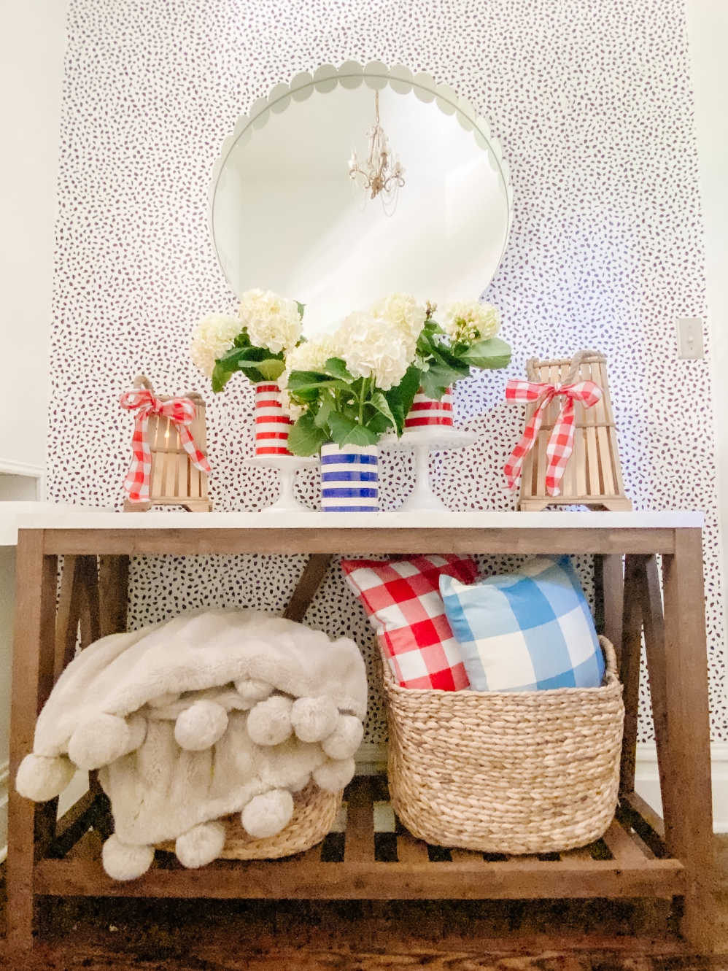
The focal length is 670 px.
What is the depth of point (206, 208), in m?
1.968
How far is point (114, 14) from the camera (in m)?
2.001
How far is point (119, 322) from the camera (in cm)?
195.7
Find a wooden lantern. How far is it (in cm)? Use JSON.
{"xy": [589, 442], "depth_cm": 174.6}
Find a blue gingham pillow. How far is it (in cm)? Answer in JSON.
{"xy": [525, 628], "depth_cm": 144.8}
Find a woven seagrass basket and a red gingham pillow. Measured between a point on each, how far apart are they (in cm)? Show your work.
Woven seagrass basket: pixel (507, 763), depth ≈ 140.4 cm
Red gingham pillow: pixel (413, 616), depth ≈ 153.1 cm
Difference in the image plane ≈ 33.8 cm
Depth difference = 153.1 - 140.4 = 12.7 cm
Total distance = sqrt(difference in the image plane^2 + depth difference^2) = sqrt(33.8^2 + 12.7^2) = 36.1 cm
